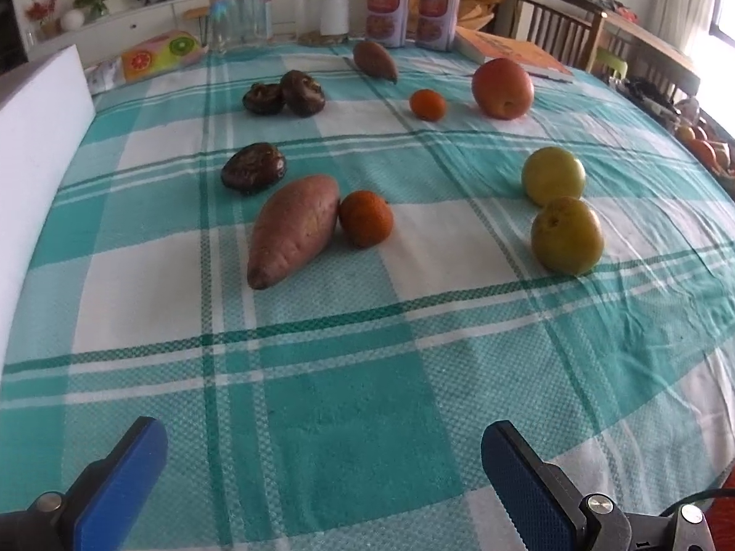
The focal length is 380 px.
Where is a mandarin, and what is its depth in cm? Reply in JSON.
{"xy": [365, 217], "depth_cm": 20.0}
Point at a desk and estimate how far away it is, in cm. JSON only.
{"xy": [340, 435], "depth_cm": 15.4}
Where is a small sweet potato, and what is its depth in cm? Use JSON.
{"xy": [375, 60], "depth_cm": 36.8}
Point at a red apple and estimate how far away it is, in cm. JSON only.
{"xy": [501, 88], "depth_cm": 30.2}
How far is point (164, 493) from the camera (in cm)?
13.6
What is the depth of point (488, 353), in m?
0.18
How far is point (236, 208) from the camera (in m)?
0.24
